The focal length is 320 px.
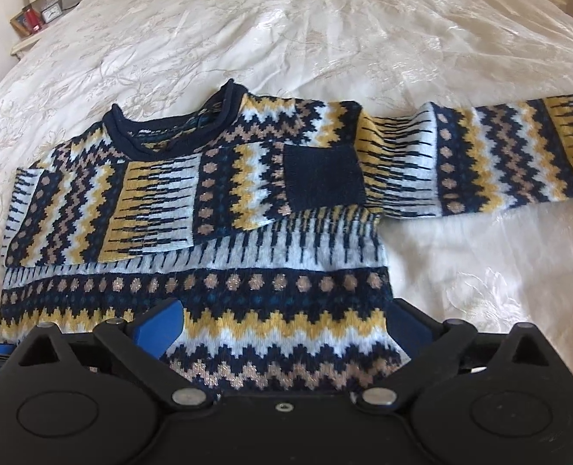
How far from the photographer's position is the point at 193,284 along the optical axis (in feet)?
0.760

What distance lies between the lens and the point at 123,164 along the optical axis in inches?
12.06

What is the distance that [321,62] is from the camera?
0.374 m

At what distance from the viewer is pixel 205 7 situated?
55.9 cm

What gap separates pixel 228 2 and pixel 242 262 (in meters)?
0.615

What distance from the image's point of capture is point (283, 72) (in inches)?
14.44

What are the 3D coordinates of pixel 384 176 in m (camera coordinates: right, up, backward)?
(0.085, 0.049, -0.271)

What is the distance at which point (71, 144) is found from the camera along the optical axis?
0.348 metres

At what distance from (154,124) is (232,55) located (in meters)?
0.153

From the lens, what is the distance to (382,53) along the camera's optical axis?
37.6cm

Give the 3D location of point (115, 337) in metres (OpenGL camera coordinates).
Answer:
(-0.048, -0.029, -0.078)

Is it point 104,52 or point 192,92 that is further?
point 104,52

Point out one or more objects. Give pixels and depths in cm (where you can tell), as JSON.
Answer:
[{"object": "nightstand", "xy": [24, 46]}, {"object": "cream embroidered bedspread", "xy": [325, 22], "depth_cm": 45.2}]

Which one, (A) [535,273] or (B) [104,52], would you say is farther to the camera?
(B) [104,52]

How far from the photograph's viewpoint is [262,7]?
1.633 ft

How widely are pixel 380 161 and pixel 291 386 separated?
0.202 meters

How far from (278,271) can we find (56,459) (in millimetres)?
206

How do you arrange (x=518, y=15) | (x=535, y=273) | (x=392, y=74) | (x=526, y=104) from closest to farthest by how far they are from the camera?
(x=535, y=273)
(x=526, y=104)
(x=392, y=74)
(x=518, y=15)
